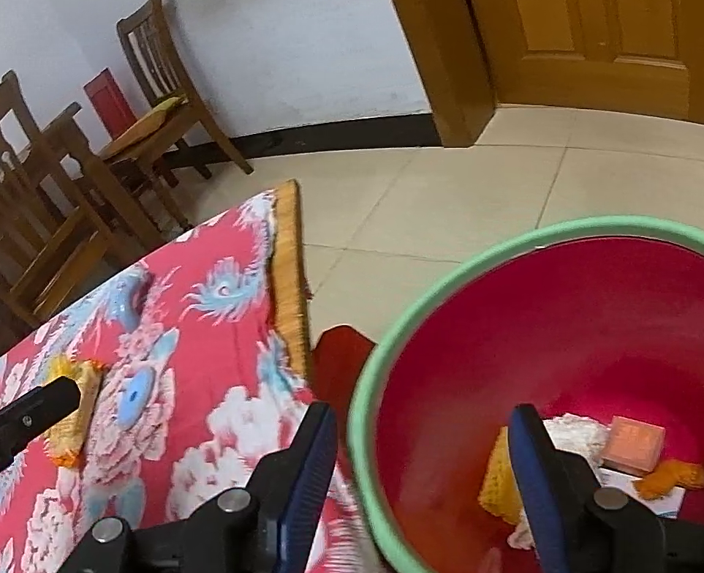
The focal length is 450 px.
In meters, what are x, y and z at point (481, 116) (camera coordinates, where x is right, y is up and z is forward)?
(0.410, 0.564, 1.362)

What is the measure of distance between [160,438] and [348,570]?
161mm

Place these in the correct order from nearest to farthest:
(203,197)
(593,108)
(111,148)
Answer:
(593,108) < (111,148) < (203,197)

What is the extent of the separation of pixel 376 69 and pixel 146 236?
0.945 m

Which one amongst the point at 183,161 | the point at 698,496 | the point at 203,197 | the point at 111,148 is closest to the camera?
the point at 698,496

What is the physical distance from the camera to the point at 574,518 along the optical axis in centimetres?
6.7

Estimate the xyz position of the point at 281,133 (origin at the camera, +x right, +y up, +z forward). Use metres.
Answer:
(-0.306, 0.631, 1.787)

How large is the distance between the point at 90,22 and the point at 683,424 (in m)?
2.750

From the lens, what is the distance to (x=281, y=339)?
0.276 meters

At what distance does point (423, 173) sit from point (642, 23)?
0.820 metres

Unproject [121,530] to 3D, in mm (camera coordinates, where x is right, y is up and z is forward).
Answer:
(-45, -44, 66)

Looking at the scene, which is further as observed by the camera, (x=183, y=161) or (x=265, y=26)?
(x=183, y=161)

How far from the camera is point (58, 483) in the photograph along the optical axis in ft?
0.942

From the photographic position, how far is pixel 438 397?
0.311 metres

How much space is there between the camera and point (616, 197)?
0.953 m

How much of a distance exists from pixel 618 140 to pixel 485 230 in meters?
0.518

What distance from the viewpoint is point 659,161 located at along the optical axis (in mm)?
962

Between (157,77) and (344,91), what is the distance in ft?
2.941

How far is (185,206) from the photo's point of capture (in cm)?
201.3

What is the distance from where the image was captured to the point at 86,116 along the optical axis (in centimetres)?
216.3

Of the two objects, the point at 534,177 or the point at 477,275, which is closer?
the point at 477,275

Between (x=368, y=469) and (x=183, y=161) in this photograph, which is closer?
(x=368, y=469)

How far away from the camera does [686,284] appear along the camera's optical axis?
0.722ft
